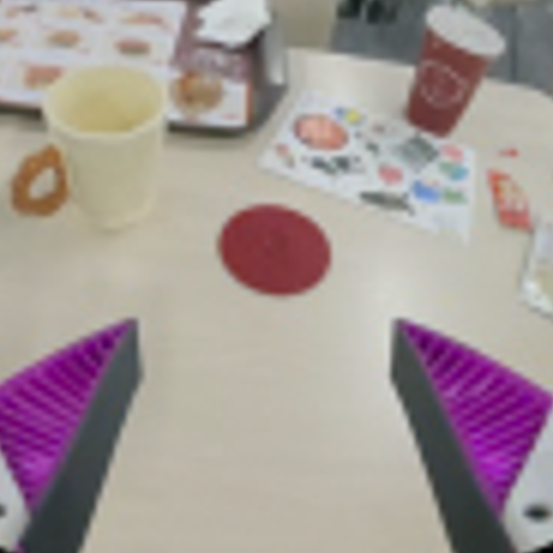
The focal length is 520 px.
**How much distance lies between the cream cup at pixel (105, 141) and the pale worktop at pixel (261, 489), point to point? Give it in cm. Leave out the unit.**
24.3

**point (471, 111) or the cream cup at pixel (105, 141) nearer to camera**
cream cup at pixel (105, 141)

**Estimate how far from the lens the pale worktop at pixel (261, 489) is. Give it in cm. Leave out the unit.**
31.1

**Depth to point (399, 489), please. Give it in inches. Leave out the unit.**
12.7

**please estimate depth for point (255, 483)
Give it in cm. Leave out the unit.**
31.3

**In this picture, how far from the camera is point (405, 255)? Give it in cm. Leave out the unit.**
44.7

